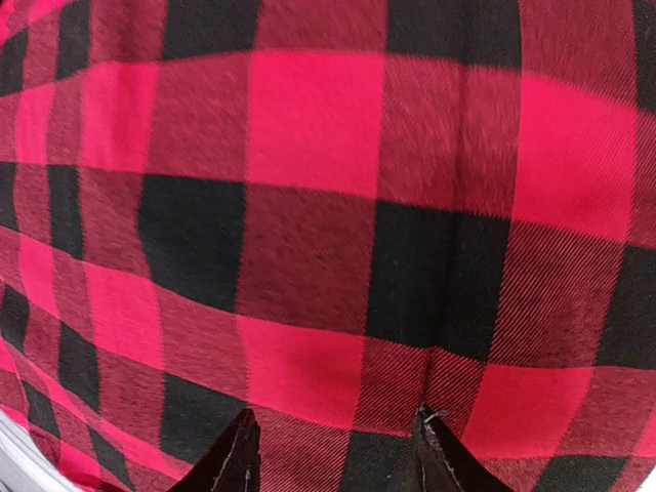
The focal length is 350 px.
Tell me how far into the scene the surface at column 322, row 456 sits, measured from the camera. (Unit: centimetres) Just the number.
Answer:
11.2
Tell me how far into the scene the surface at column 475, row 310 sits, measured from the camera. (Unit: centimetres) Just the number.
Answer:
9.0
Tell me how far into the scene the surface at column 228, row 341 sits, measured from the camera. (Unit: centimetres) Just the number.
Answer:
11.2
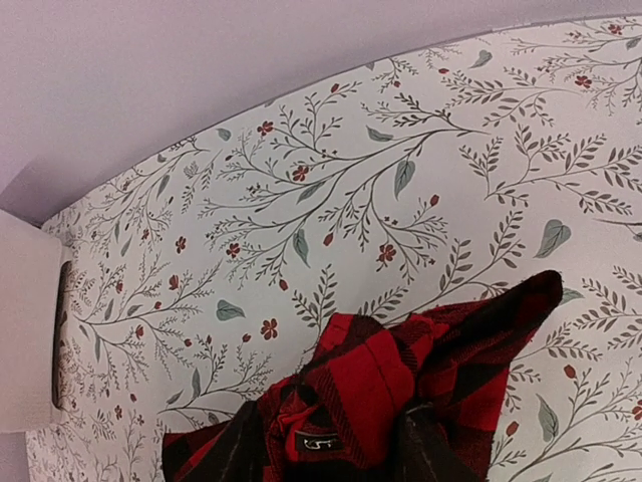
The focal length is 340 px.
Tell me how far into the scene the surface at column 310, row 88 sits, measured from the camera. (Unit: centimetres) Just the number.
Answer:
32.0
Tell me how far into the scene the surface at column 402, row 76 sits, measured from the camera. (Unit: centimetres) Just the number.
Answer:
27.8
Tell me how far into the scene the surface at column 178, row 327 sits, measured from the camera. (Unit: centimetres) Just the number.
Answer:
30.2
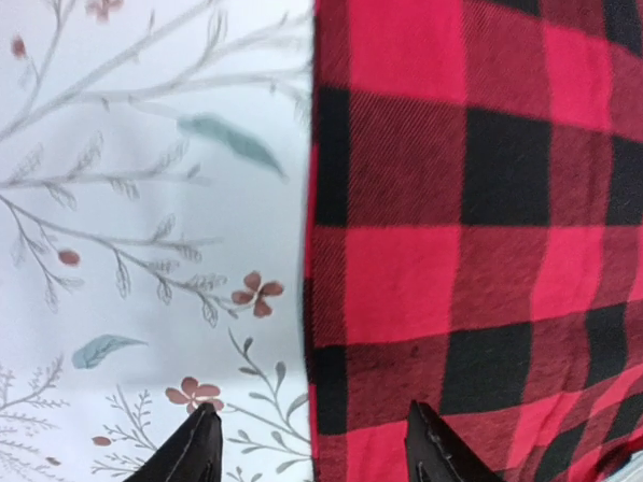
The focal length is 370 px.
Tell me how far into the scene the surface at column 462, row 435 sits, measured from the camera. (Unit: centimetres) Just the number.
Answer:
13.5
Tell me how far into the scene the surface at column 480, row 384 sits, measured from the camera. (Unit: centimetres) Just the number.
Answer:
13.2
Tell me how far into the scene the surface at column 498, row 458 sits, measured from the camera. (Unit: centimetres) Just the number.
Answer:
14.0
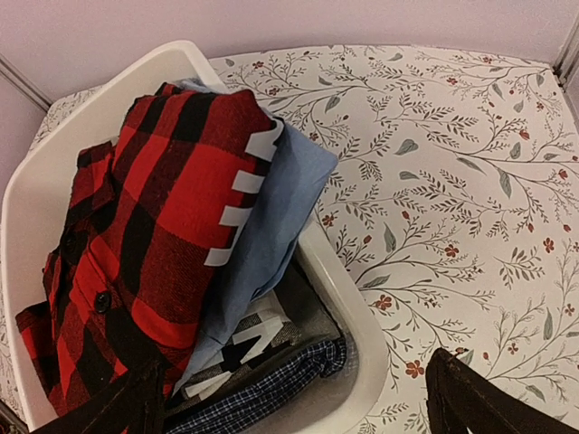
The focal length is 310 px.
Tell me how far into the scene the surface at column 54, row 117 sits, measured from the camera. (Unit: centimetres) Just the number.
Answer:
57.9
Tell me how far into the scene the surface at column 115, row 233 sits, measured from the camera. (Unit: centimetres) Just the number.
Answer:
16.9
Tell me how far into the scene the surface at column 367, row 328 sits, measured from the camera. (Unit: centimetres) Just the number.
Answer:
13.2
